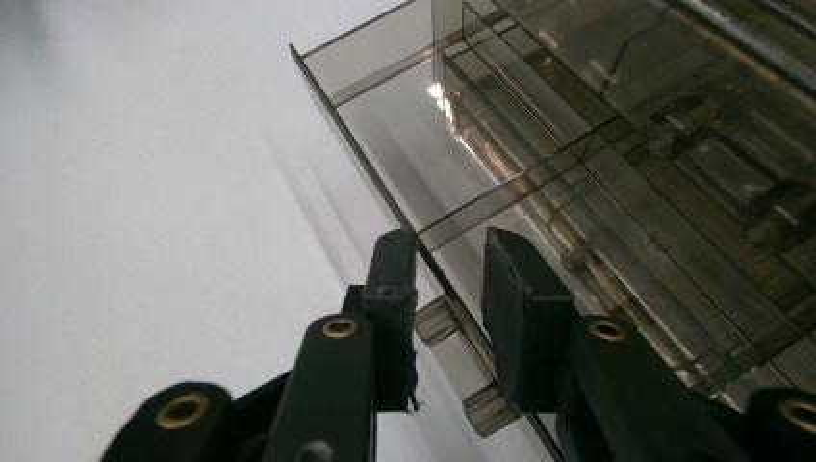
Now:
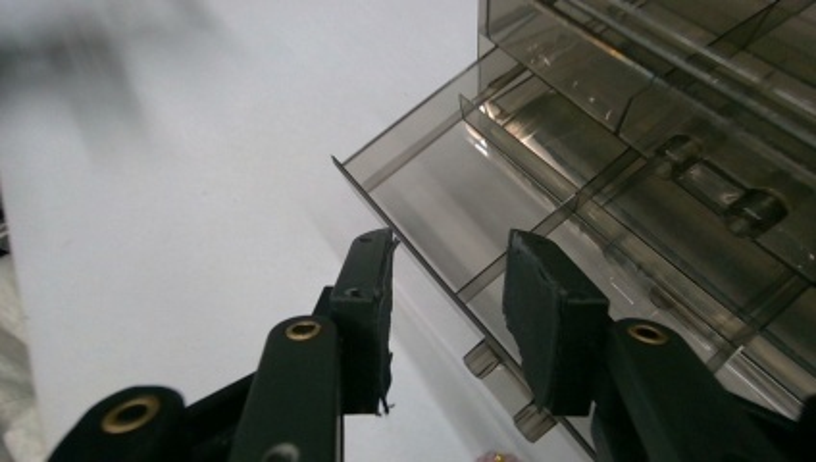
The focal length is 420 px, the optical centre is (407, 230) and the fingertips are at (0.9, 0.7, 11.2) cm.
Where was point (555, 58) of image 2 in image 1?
out of view
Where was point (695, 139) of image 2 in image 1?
[709, 103]
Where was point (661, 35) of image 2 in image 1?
out of view
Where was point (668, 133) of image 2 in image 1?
[672, 95]
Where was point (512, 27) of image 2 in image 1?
out of view
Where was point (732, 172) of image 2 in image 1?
[760, 153]
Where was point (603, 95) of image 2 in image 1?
[587, 36]
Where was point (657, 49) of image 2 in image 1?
out of view
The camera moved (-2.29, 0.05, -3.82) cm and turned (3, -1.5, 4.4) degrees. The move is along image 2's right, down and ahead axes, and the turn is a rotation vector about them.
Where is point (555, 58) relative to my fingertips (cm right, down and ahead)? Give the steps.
Same point in image 1: out of view, so can't triangulate
Estimated depth ≈ 15.6 cm
Right of the camera = (x − centre x) × depth / focal length = (555 − 407) × 15.6 / 420 = 5.5 cm
Down from the camera = (y − centre y) × depth / focal length = (58 − 230) × 15.6 / 420 = -6.4 cm
Offset = (right, down, depth) − fingertips = (5.5, -6.4, 15.6) − (0.9, 0.7, 11.2) = (4.6, -7.1, 4.4) cm
Between the fingers? no
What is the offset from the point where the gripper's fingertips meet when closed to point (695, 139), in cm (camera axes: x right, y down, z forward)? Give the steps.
Same point in image 1: (709, 103)
Lens distortion: small
With the camera's turn undone = (709, 103) rotated by (-3, 1.5, -4.4) degrees = (711, 101)
Parallax in y = 101 − 139 = -38 px
Pixels from centre = 101 − 230 = -129 px
Depth = (focal length × move down − pixels from centre × move ahead) / parallax = (420 × 0.05 − (-129) × (-3.82)) / (-38) = (21 − 492.78) / (-38) = -471.78 / (-38) = 12.4 cm
Right of the camera = (x − centre x) × depth / focal length = (695 − 407) × 12.4 / 420 = 8.5 cm
Down from the camera = (y − centre y) × depth / focal length = (139 − 230) × 12.4 / 420 = -2.7 cm
Offset = (right, down, depth) − fingertips = (8.5, -2.7, 12.4) − (0.9, 0.7, 11.2) = (7.6, -3.4, 1.2) cm
Between the fingers? no
